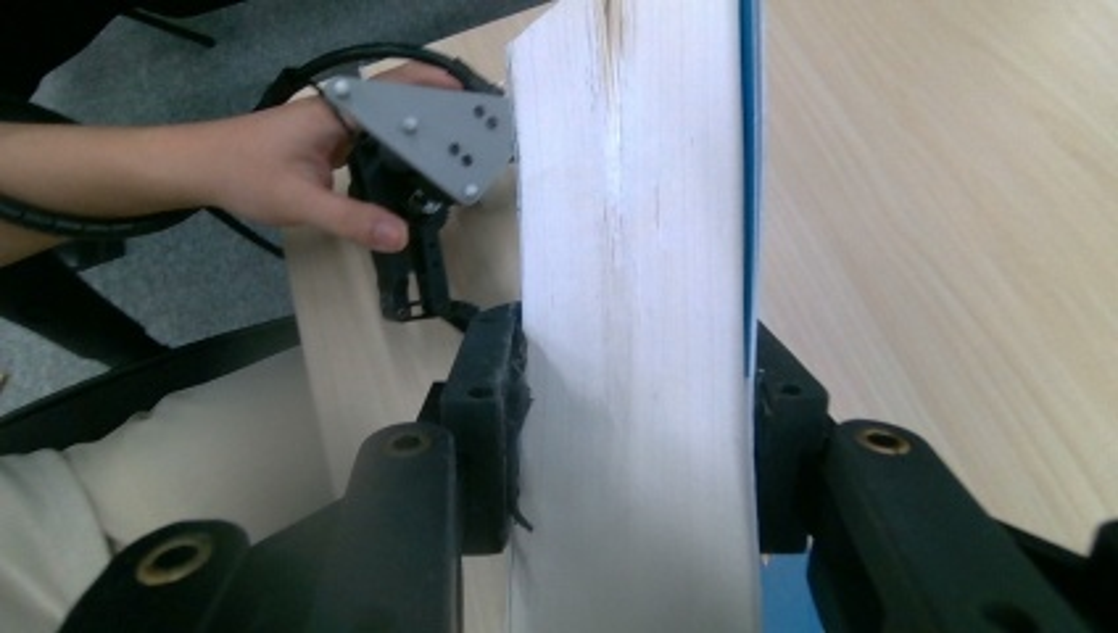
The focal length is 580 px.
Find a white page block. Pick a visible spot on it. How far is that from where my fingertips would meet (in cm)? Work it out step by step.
Where the fingertips would meet: at (603, 349), depth ≈ 11.2 cm
White page block: at (634, 199), depth ≈ 8.1 cm
Ahead = object depth - fingertip depth = 8.1 - 11.2 = -3.1 cm
Right of the fingertips ≈ 0.2 cm
Down from the fingertips ≈ -2.3 cm
Total distance = sqrt(ahead^2 + right^2 + down^2) = sqrt((-3.1)^2 + 0.2^2 + (-2.3)^2) = 3.9 cm
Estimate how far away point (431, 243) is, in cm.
29.7
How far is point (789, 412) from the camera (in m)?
0.076
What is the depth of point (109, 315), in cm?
49.5
